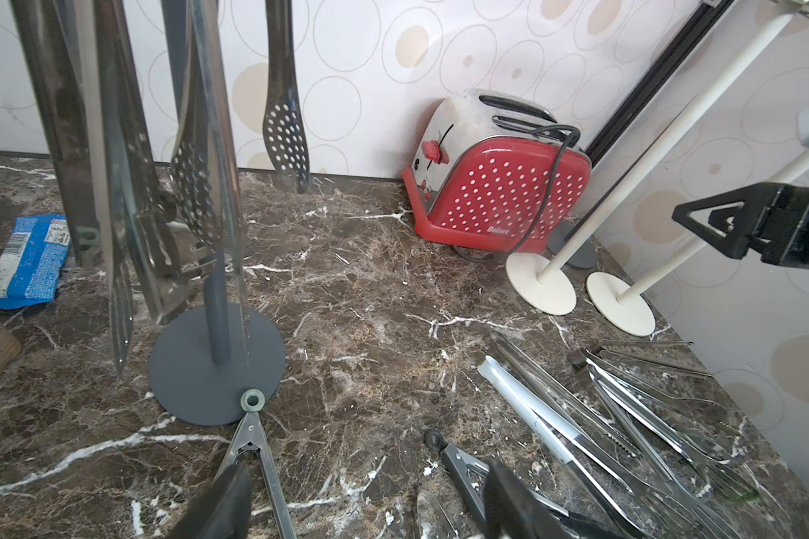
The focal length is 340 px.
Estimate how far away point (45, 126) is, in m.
0.15
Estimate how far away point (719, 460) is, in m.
0.49
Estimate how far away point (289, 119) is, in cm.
19.4
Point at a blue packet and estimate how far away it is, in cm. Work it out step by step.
Pixel: (27, 260)
Edge pixels: (10, 310), (57, 214)
Size in the image = √((57 - 10)² + (310 - 214)²) = 107 px
True size ≈ 12.2 cm
Depth = focal length · true size / size in the image = 340 · 12.2 / 107 = 38.8 cm
